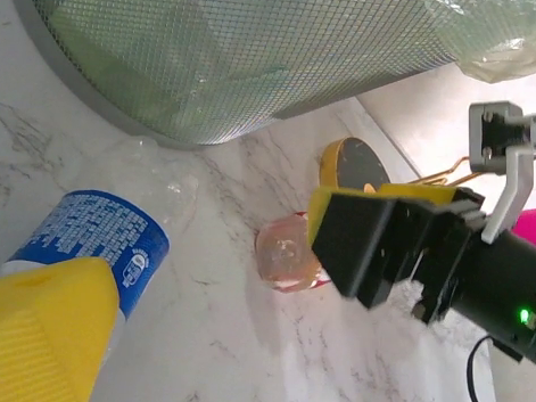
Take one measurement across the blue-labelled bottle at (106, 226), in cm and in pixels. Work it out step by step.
True size ≈ 5.4 cm
Endpoints: (64, 196), (158, 264)
Size in pixels = √((158 - 64)² + (264 - 196)²) = 116 px
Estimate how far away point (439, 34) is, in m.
0.210
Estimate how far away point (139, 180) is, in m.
0.262
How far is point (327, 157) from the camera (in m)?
0.496
